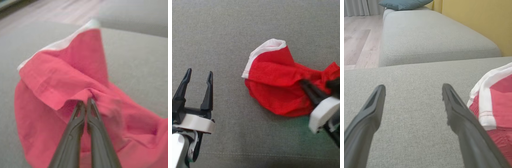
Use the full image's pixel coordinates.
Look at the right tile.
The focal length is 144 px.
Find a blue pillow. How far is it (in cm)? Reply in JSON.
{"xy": [405, 1], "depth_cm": 153.2}
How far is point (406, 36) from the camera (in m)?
0.695
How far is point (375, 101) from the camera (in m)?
0.087
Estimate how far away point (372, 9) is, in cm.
338.6
